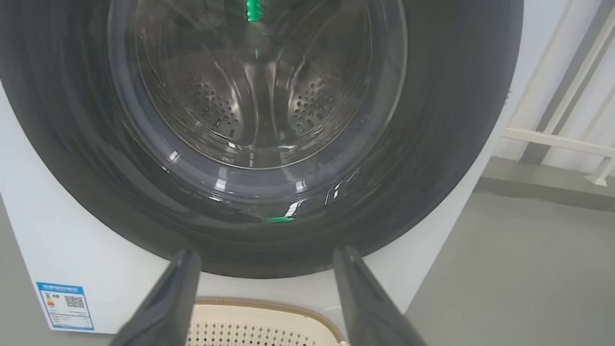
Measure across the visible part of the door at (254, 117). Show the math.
True span ≈ 46.1 cm
Edges: (16, 117), (498, 117)
Span in pixels = 498 - 16 = 482 px
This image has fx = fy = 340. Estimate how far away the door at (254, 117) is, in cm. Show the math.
Distance from the camera = focal length · true span / span in pixels = 340 · 46.1 / 482 = 32.5 cm
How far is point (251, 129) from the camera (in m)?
0.419
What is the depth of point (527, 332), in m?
0.705
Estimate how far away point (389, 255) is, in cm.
48.0
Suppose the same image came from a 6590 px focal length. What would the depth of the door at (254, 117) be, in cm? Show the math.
Distance from the camera = focal length · true span / span in pixels = 6590 · 46.1 / 482 = 630.3 cm
